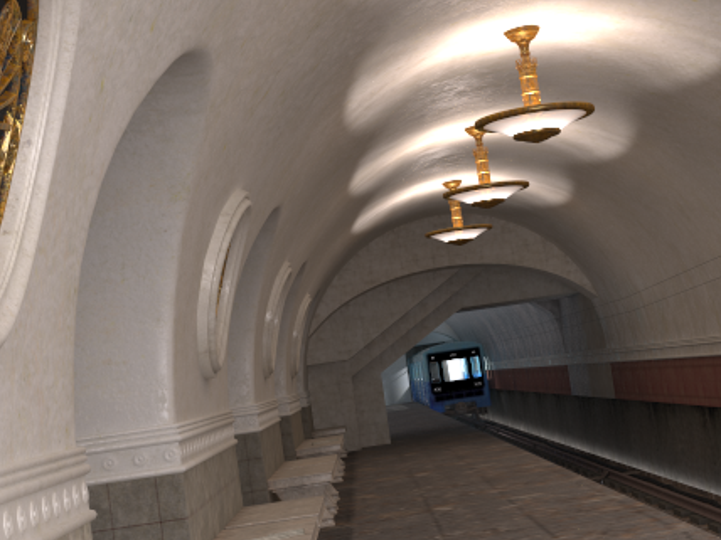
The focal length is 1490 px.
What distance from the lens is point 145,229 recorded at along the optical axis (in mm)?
7821

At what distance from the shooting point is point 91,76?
491 centimetres

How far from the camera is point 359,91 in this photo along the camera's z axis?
468 inches

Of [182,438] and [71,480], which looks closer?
[71,480]

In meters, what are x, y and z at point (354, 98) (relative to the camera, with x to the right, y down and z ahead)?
(-0.04, -1.38, 11.98)

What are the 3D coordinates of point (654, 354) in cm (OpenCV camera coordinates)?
(458, 131, 2306)

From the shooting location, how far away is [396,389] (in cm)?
6440

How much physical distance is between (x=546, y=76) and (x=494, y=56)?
4.42 ft

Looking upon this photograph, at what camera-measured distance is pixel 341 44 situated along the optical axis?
31.9ft

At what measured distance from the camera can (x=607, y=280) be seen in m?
25.0

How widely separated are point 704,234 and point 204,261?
991 cm

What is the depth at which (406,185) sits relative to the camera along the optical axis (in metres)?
20.9

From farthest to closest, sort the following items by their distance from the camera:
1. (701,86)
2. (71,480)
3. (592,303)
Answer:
1. (592,303)
2. (701,86)
3. (71,480)

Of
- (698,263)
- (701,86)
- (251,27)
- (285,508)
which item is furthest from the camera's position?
(698,263)

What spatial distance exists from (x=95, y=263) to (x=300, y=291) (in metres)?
12.2

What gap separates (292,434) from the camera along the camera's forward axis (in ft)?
65.3

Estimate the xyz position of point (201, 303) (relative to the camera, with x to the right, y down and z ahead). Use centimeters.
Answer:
(-96, 20, 910)

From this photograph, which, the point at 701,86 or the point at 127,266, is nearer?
the point at 127,266

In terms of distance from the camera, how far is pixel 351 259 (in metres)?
26.7

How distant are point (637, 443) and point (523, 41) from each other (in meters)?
15.2

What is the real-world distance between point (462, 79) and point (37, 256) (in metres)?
9.71

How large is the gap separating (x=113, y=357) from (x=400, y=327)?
20.3 meters
